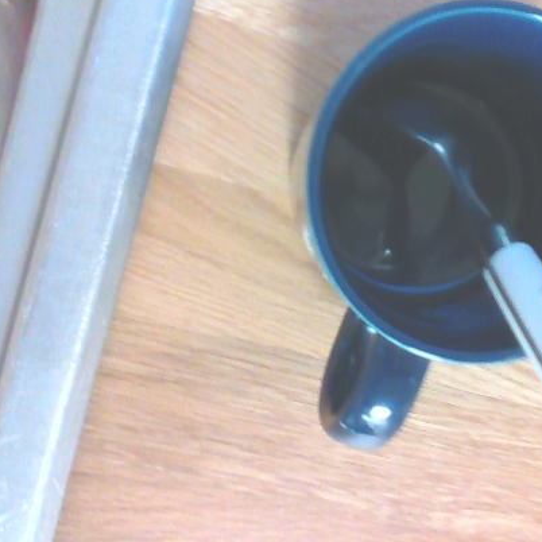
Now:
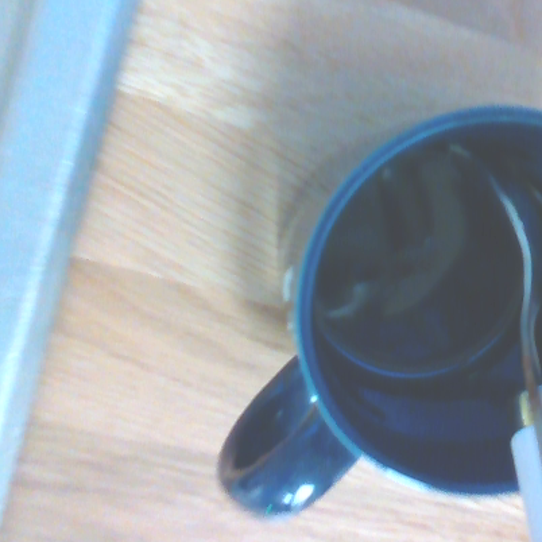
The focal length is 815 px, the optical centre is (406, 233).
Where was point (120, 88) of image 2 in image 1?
[197, 10]
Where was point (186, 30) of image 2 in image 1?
out of view
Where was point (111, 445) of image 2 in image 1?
[189, 338]
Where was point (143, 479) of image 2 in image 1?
[219, 370]
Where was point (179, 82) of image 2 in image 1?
[247, 3]
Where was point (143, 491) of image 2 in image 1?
[219, 382]
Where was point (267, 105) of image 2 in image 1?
[325, 24]
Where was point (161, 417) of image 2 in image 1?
[234, 312]
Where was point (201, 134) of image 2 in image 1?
[267, 50]
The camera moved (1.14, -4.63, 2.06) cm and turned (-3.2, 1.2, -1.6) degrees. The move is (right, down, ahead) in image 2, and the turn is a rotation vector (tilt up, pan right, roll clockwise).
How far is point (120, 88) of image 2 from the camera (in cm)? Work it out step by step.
In image 1: (197, 10)
Lens distortion: small
Corrected for the turn = (197, 10) rotated by (3.2, -1.2, 1.6) degrees = (182, -47)
Disparity in y = -47 − 88 = -135 px
Pixels from centre = -47 − 233 = -280 px
Depth = (focal length × move down − pixels from centre × move ahead) / disparity = (815 × (-4.63) − (-280) × 2.06) / (-135) = (-3773.45 − (-576.8)) / (-135) = -3196.65 / (-135) = 23.7 cm
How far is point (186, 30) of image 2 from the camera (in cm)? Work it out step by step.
In image 1: out of view, so can't triangulate
Depth by eye ≈ 23.8 cm
